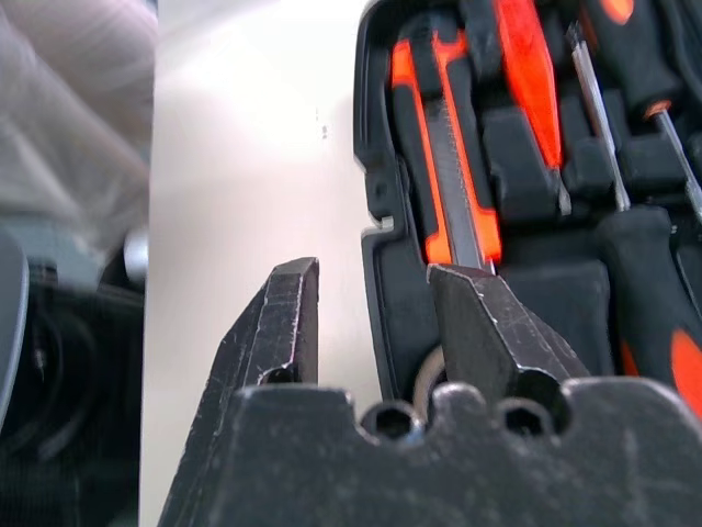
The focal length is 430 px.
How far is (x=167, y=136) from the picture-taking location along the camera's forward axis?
0.26 metres

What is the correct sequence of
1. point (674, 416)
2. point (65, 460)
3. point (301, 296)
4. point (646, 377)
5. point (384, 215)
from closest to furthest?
point (674, 416) → point (301, 296) → point (646, 377) → point (384, 215) → point (65, 460)

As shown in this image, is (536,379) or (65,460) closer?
(536,379)

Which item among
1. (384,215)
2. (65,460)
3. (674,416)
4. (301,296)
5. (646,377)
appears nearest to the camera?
(674,416)

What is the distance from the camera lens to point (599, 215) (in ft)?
0.52

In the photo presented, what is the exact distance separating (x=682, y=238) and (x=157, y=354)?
21.8 cm

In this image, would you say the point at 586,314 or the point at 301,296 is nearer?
the point at 301,296

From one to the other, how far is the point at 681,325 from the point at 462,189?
0.272 ft

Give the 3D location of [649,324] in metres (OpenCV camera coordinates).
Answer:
(0.096, 0.019, 0.135)

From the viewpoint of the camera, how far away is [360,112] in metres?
0.18

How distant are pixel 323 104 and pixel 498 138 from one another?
10.0 centimetres

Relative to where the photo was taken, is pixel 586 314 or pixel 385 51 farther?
pixel 385 51

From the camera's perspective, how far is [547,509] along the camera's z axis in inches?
1.73

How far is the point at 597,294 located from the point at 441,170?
0.07 m

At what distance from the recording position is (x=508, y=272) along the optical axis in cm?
15.5

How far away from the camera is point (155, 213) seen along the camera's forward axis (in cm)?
23.7

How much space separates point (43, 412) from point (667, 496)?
0.31 m

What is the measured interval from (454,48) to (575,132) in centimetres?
6.4

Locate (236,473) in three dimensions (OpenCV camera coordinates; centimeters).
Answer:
(-1.2, 2.4, 4.9)

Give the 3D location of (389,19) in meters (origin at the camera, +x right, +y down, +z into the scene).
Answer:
(0.021, -0.114, 0.201)

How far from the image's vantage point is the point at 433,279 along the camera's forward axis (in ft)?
0.40

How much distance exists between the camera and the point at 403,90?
0.614ft

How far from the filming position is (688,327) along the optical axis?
0.13 m
